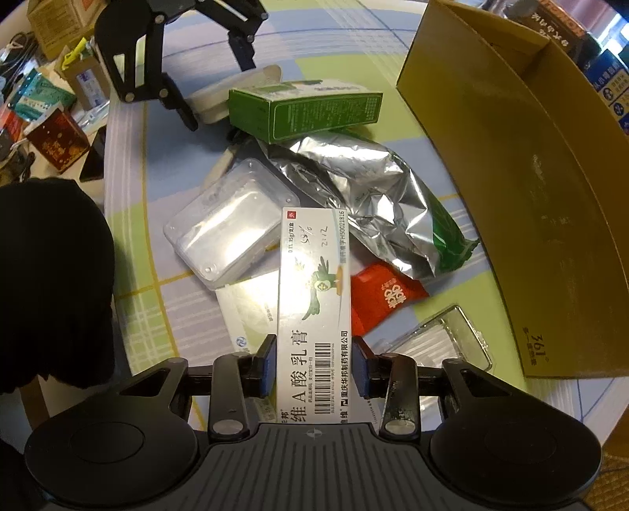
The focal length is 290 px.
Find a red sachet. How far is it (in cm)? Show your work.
Location: (385, 295)
Opposite edges: (363, 270), (390, 314)
Span in the image = √((390 - 363)² + (314 - 270)²) = 52 px
True span ≈ 3.4 cm
Distance = focal length × true span / span in the image = 290 × 3.4 / 52 = 19.0 cm
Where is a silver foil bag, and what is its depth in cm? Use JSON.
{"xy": [366, 189], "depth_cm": 19.1}
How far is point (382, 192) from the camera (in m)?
0.191
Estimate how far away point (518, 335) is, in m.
0.201
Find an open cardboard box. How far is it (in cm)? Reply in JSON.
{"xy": [531, 189], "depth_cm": 15.4}
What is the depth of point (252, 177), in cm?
22.0
